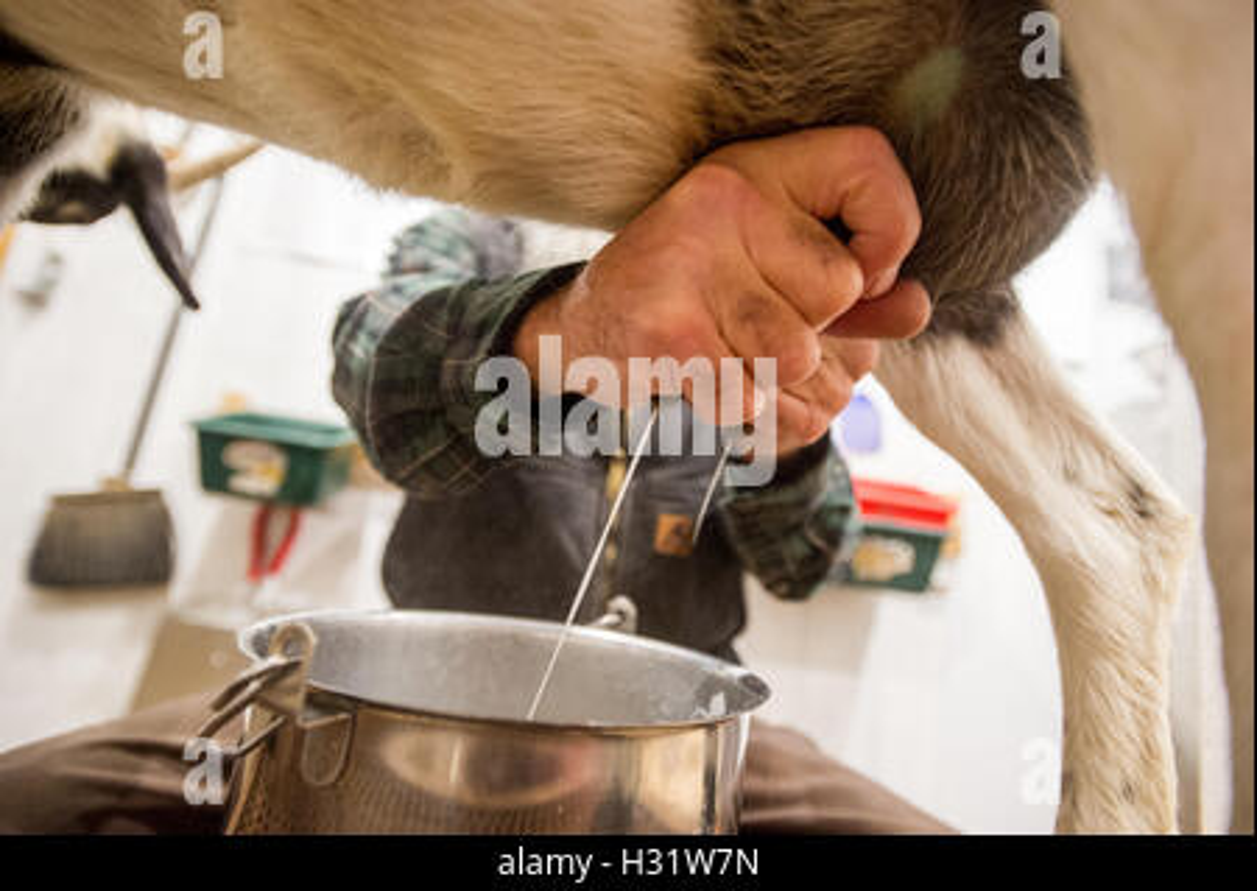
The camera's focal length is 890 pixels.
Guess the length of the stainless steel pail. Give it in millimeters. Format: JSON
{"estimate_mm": 229}

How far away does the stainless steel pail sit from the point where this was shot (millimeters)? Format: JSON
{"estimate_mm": 366}

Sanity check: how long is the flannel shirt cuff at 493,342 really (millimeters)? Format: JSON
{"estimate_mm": 132}

